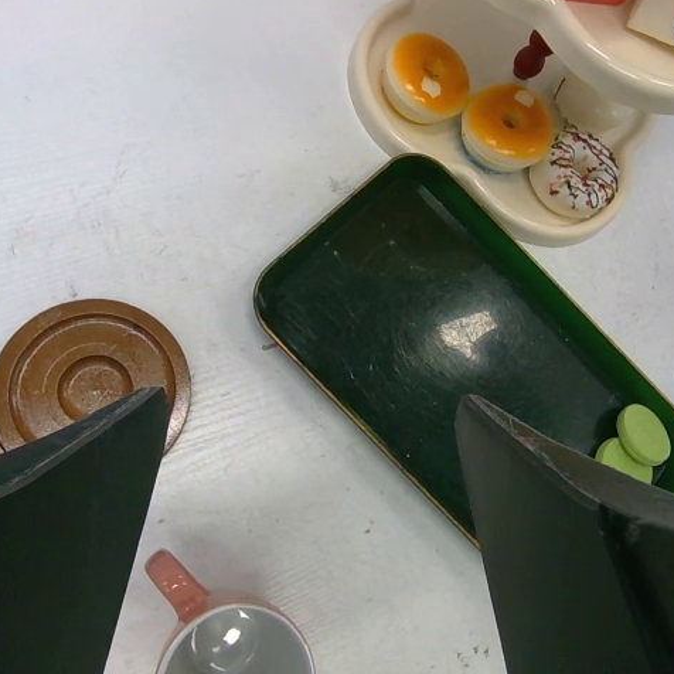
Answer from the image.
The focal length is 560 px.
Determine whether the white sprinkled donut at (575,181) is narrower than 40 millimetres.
No
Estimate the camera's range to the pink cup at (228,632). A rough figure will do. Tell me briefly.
Seen from the camera, the pink cup at (228,632) lies at a depth of 282 millimetres.
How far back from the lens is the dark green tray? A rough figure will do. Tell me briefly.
Looking through the camera, the dark green tray is about 389 millimetres away.
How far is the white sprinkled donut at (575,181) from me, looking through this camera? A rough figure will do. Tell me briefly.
The white sprinkled donut at (575,181) is at a depth of 411 millimetres.
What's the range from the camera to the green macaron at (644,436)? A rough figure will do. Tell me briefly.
From where the picture was taken, the green macaron at (644,436) is about 394 millimetres away.
